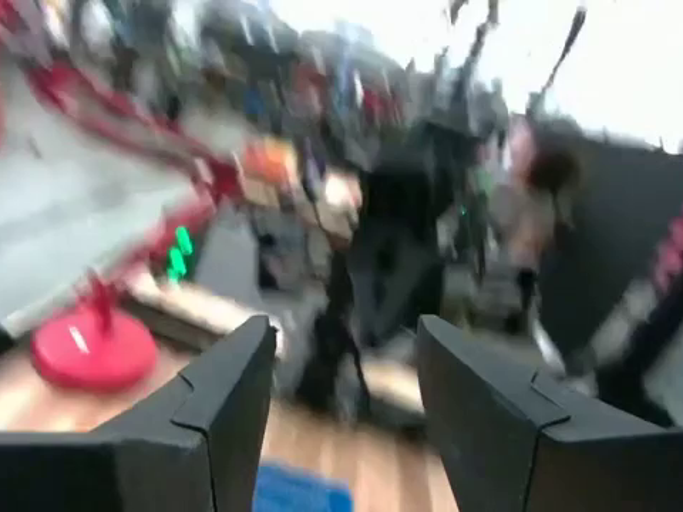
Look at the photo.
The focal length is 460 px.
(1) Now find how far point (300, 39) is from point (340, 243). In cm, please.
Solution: 437.8 cm
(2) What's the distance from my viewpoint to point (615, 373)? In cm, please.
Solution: 61.1 cm
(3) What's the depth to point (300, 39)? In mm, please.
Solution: 4201 mm
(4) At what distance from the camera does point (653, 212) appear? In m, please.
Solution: 3.326 m
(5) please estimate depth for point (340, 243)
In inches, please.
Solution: 12.3 in
